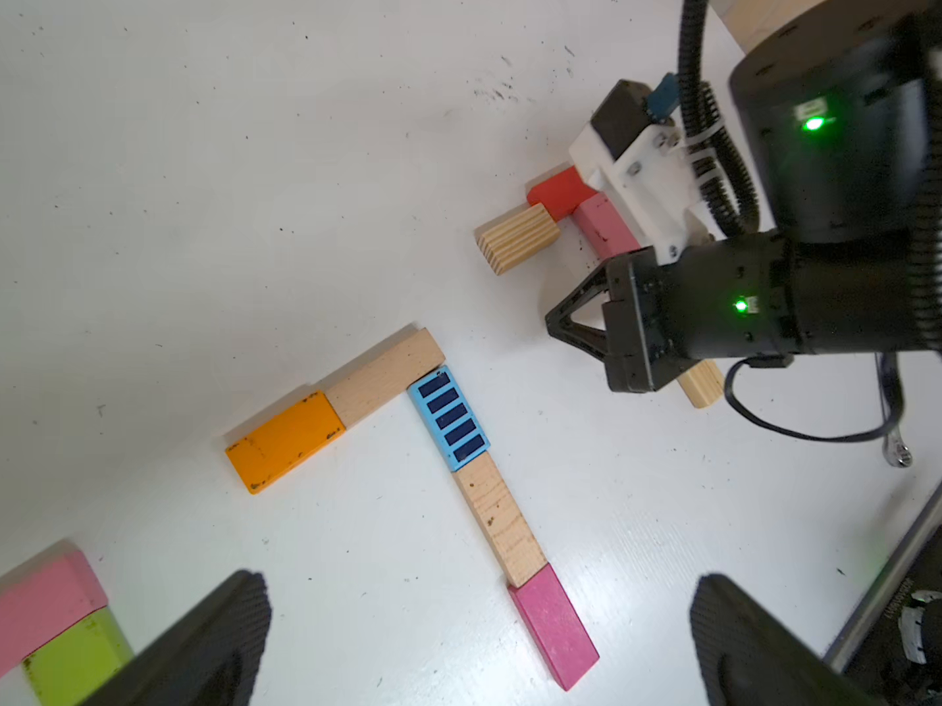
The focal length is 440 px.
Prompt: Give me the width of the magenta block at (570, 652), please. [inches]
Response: 1.1 inches

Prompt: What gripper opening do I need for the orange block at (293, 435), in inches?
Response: 1.1 inches

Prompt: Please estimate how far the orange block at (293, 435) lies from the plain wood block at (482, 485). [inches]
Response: 4.5 inches

